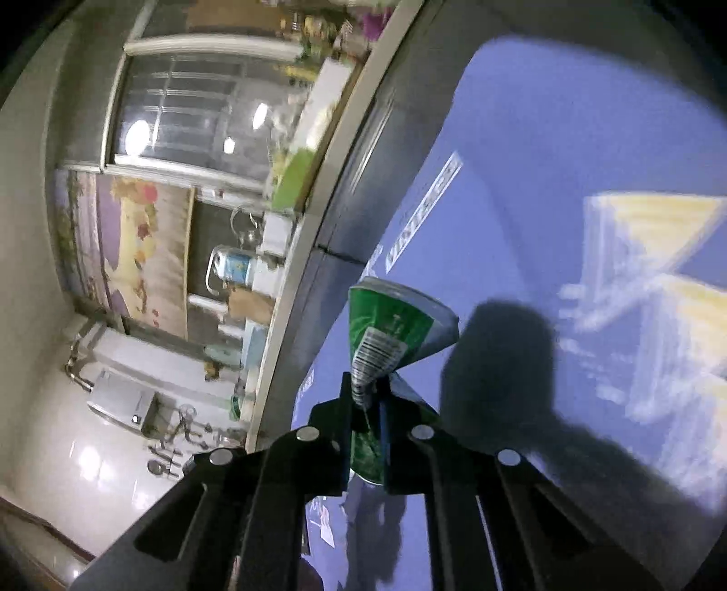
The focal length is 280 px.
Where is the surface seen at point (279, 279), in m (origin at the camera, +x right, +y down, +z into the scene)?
(-0.428, -0.152, 1.311)

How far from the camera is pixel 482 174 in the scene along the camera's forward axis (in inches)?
7.90

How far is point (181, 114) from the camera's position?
895 millimetres

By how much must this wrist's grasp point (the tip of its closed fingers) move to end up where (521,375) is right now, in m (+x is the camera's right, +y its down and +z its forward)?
(0.085, -0.001, 0.005)

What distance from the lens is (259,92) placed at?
2.925 feet

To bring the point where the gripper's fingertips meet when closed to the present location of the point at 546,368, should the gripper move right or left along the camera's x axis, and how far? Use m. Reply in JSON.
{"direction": "right", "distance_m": 0.091}

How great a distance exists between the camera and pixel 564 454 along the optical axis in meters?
0.093

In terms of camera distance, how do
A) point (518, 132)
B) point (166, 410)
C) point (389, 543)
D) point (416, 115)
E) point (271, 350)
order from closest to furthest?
point (518, 132), point (389, 543), point (416, 115), point (271, 350), point (166, 410)

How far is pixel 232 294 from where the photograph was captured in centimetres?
133.4

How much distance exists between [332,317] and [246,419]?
102.7cm

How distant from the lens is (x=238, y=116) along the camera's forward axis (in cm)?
96.0

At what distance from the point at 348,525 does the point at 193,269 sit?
149.9 centimetres

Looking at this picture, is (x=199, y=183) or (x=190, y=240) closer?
(x=199, y=183)

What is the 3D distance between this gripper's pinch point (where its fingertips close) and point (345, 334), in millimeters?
370

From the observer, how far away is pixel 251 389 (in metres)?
1.203

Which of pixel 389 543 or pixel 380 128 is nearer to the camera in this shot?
pixel 389 543

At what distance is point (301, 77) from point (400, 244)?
0.967 metres

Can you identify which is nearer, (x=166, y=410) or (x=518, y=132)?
(x=518, y=132)

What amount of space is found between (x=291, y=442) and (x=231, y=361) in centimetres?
183.7

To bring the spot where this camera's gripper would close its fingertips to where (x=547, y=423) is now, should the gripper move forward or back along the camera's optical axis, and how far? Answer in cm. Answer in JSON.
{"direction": "back", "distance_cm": 2.0}

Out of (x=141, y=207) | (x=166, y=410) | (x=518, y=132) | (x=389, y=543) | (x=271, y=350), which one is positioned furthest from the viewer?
(x=166, y=410)

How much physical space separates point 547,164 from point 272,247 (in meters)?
1.200

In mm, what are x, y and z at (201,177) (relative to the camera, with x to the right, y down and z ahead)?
(-798, -644, 1061)

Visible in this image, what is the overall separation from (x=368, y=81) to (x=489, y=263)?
1.662 feet

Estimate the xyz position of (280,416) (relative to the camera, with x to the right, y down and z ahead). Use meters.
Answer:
(-0.402, 0.490, 1.185)

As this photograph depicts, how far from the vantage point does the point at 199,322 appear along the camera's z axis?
154.0cm

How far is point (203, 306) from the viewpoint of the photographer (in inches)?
57.45
